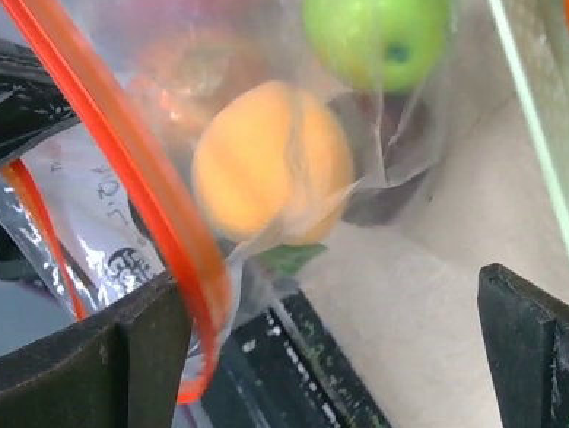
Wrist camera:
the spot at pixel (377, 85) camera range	316 mm.
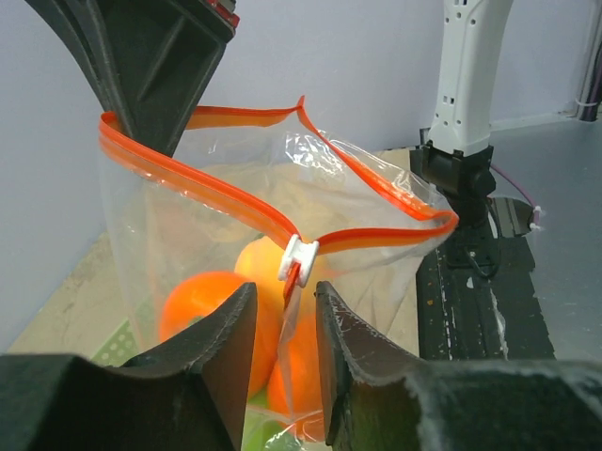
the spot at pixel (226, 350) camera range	86 mm.
